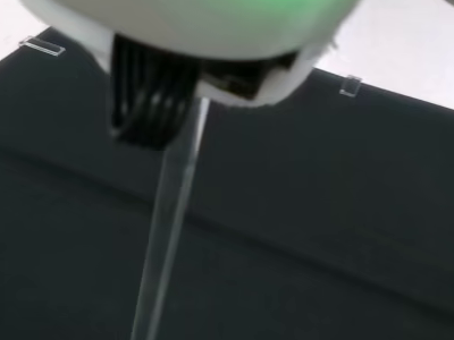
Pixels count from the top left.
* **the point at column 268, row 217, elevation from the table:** 0 millimeters
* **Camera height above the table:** 382 millimeters
